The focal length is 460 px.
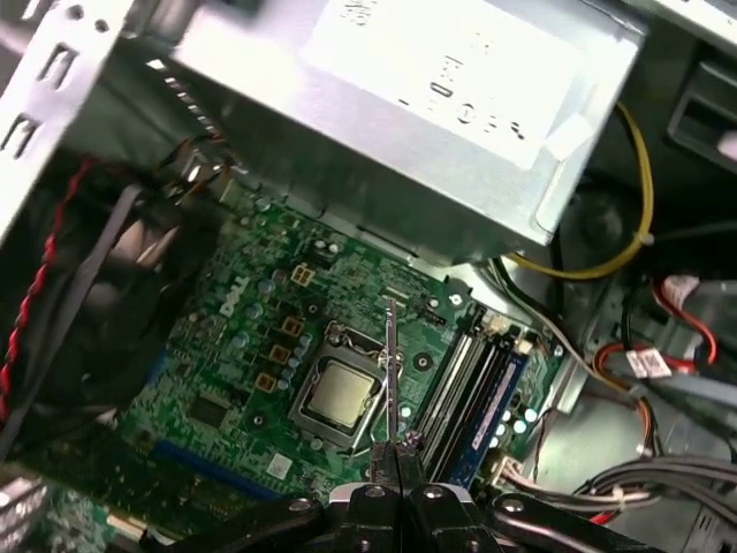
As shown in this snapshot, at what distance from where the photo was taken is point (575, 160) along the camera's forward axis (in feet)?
0.471

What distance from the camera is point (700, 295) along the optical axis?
231mm

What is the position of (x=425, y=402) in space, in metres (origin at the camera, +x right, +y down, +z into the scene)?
(0.036, 0.074, 0.281)

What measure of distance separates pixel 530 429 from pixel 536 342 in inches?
2.15

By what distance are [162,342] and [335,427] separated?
0.112 m

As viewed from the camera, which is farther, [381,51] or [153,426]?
[153,426]

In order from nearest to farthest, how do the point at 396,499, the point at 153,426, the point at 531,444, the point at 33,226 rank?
the point at 396,499, the point at 33,226, the point at 153,426, the point at 531,444

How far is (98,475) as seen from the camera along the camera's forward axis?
0.707 ft

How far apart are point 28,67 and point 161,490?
195 millimetres

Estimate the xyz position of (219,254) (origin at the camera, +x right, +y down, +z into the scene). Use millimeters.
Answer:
(-90, -17, 277)

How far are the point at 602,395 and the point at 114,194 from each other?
302 millimetres

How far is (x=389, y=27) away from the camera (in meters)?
0.141

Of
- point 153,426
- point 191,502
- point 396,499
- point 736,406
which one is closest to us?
point 396,499

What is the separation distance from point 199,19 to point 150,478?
8.40 inches

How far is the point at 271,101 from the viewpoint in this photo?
139mm

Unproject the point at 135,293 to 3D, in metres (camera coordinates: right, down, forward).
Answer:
(-0.088, 0.004, 0.172)

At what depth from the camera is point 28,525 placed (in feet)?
0.837

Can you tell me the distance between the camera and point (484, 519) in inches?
3.86

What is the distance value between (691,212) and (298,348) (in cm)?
25.2

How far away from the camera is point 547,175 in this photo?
14.3 centimetres

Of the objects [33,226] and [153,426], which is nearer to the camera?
[33,226]

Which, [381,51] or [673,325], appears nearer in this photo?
[381,51]

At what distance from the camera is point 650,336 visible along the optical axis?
0.967ft
